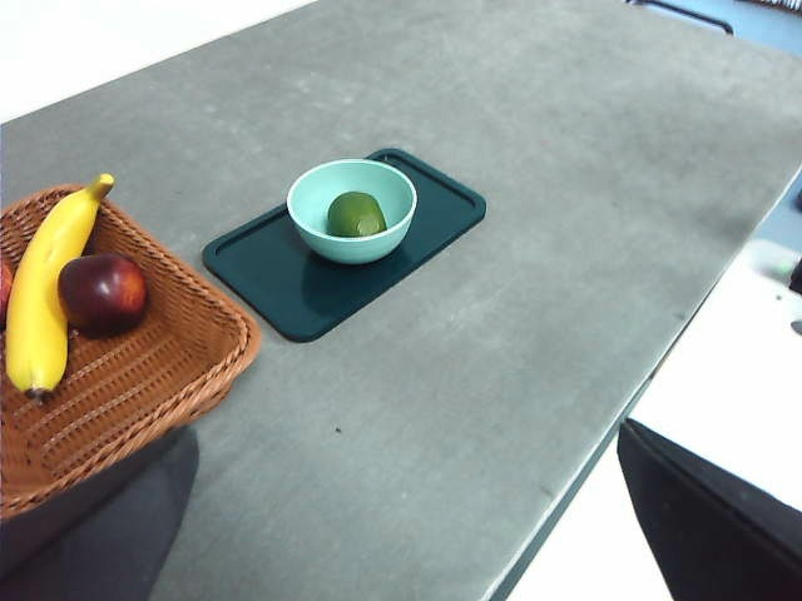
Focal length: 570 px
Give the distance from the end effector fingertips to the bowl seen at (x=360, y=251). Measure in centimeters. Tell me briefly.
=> From the fingertips, the distance to the bowl seen at (x=360, y=251) comes to 40.4 cm.
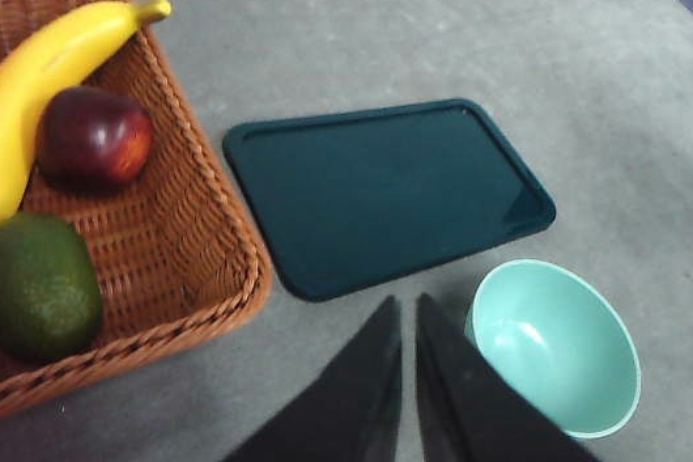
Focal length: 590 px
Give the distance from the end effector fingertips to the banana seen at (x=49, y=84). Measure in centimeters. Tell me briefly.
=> From the fingertips, the distance to the banana seen at (x=49, y=84) comes to 34.9 cm.
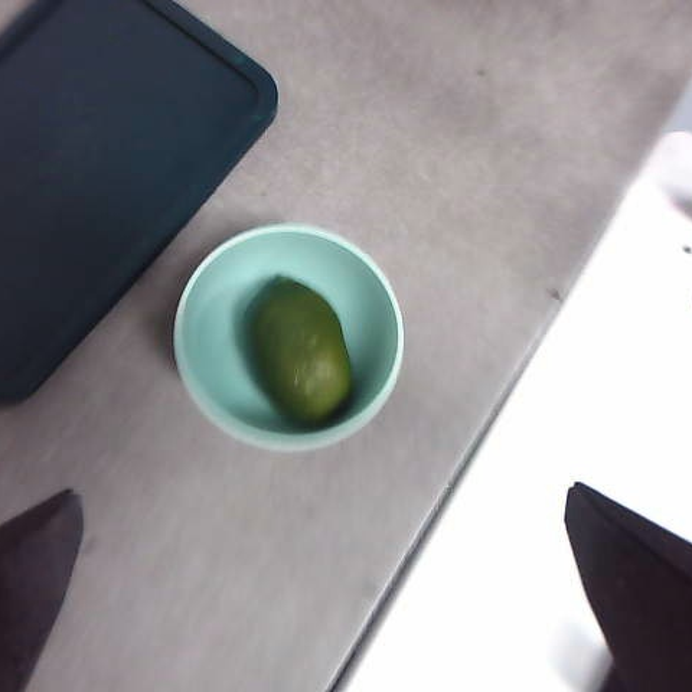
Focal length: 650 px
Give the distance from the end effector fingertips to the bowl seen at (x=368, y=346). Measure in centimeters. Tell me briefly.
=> From the fingertips, the distance to the bowl seen at (x=368, y=346) comes to 24.8 cm.
